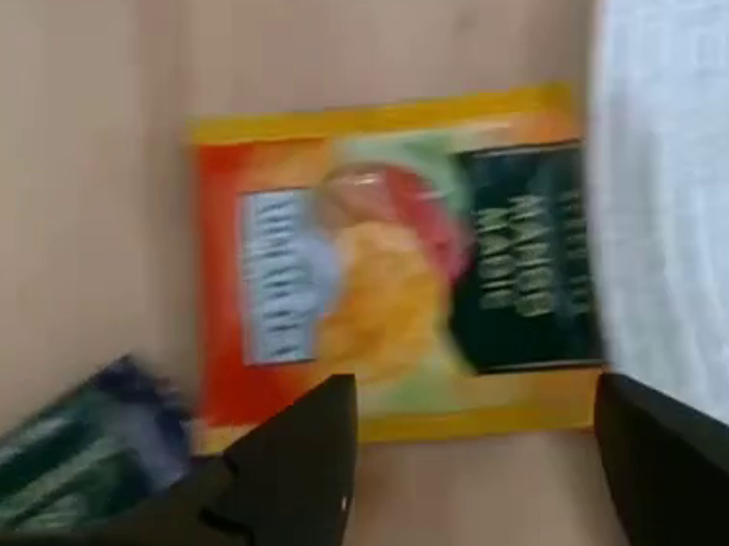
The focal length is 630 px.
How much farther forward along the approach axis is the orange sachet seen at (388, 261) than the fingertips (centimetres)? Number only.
2.4
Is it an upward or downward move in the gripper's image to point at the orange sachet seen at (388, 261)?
up
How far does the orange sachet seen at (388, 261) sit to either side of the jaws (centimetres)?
left: 1.9
